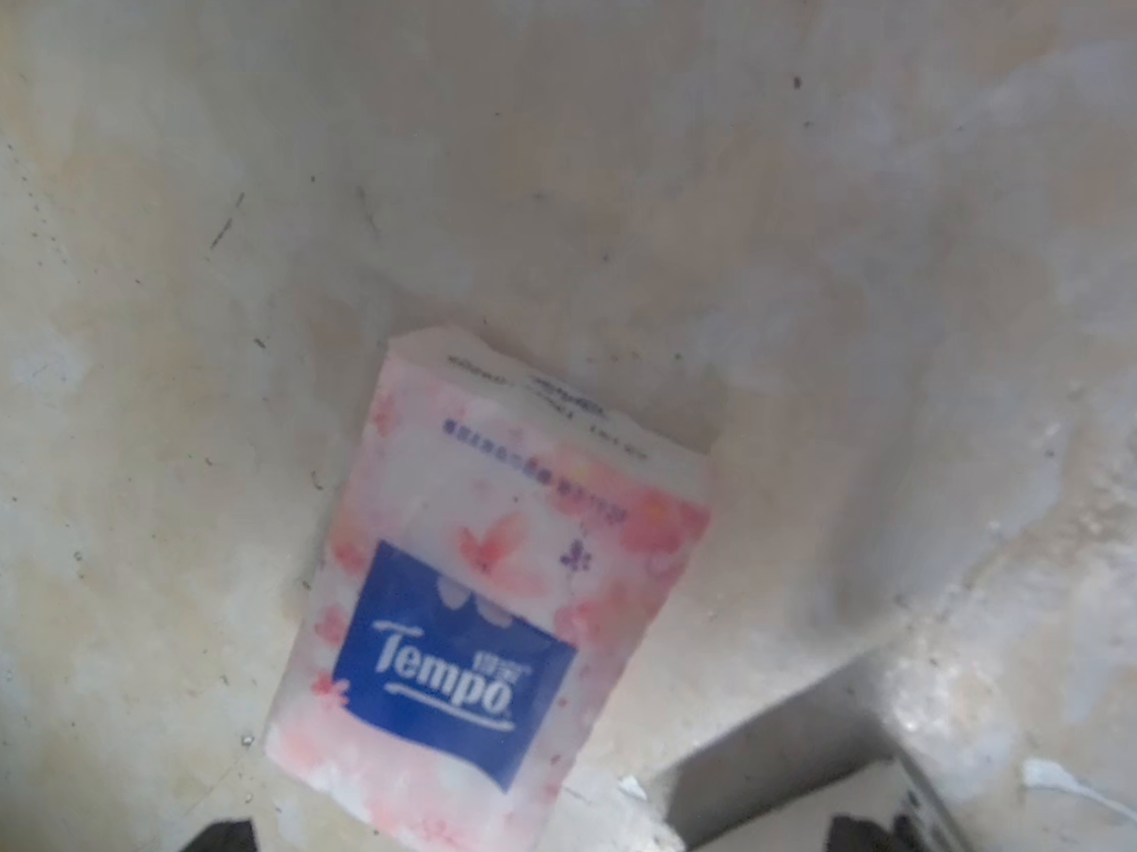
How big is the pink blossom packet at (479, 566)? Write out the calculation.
True span ≈ 7.9 cm
Edges: (350, 812), (573, 389)
Span in pixels = sqrt((573 - 350)^2 + (812 - 389)^2) = 478 px
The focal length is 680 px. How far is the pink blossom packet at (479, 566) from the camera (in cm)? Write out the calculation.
Distance = focal length * true span / span in pixels = 680 * 7.9 / 478 = 11.2 cm
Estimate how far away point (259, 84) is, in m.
0.12
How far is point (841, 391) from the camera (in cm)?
10.8
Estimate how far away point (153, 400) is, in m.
0.14
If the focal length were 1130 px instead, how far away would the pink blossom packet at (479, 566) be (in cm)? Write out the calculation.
Distance = focal length * true span / span in pixels = 1130 * 7.9 / 478 = 18.7 cm
